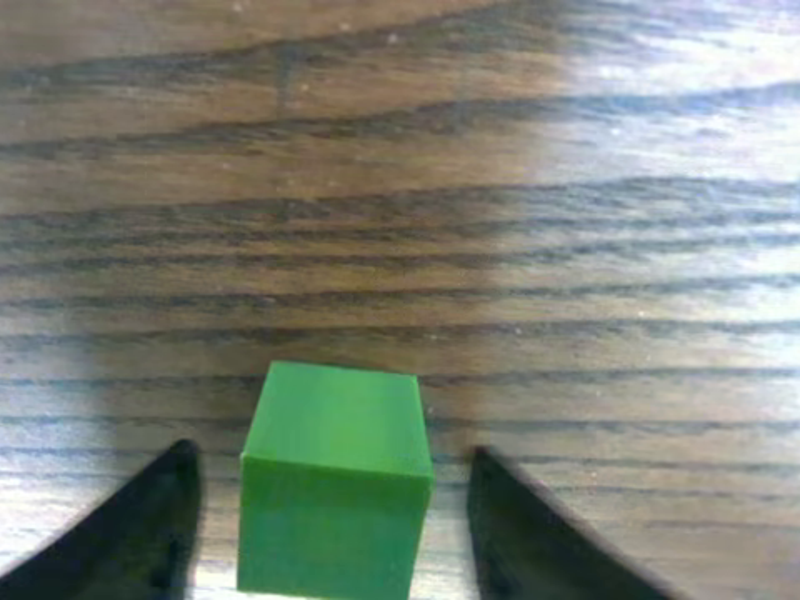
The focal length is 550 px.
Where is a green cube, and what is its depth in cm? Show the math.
Pixel: (335, 457)
Edge pixels: (242, 474), (430, 490)
Apparent span = sqrt((430 - 242)^2 + (490 - 474)^2) = 189 px
Actual span: about 2.6 cm
Depth = focal length * actual span / apparent span = 550 * 2.6 / 189 = 7.6 cm
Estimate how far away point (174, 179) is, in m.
0.084
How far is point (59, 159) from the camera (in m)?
0.084
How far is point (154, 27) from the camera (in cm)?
7.6
